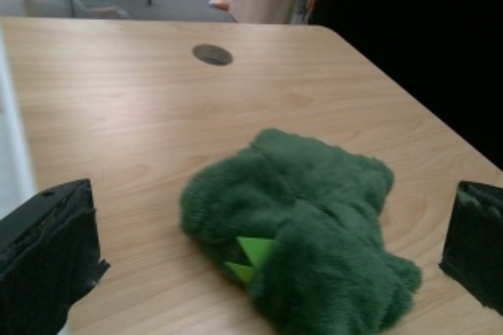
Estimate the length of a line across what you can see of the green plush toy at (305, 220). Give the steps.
True size ≈ 13.0 cm
Edges: (242, 151), (395, 320)
Size in the image = √((395 − 242)² + (320 − 151)²) = 228 px
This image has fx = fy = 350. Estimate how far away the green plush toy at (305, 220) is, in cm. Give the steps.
Depth = focal length × true size ÷ size in the image = 350 × 13.0 ÷ 228 = 20.0 cm
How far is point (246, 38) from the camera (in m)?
0.47
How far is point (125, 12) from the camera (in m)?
1.89
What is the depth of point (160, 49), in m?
0.39
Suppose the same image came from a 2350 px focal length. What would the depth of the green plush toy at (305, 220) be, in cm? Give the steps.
Depth = focal length × true size ÷ size in the image = 2350 × 13.0 ÷ 228 = 134.0 cm
